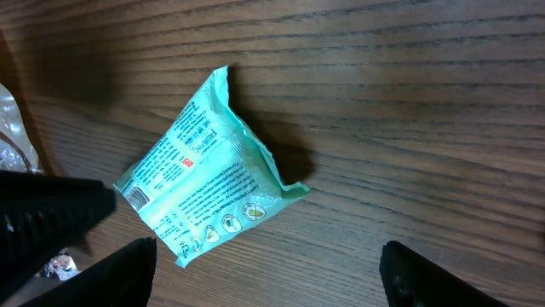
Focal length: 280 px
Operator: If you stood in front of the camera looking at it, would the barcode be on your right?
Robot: yes
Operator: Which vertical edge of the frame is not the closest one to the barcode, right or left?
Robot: right
